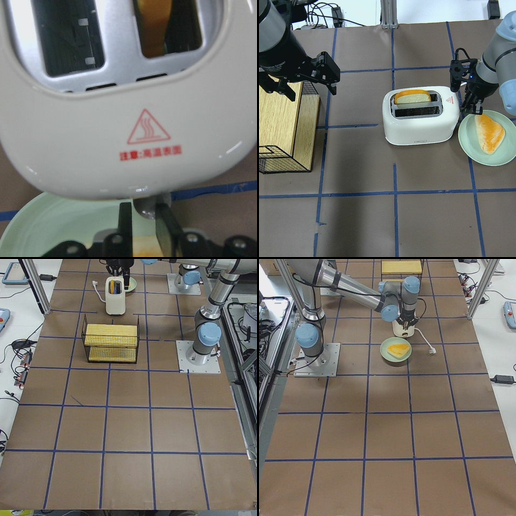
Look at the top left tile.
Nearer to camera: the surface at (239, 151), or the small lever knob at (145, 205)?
The surface at (239, 151)
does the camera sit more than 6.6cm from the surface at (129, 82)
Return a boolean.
True
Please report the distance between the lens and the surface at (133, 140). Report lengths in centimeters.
~10.3cm
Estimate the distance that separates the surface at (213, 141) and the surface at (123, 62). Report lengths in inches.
~2.0in
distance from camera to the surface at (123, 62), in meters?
~0.105m
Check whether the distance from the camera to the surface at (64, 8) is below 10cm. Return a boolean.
False
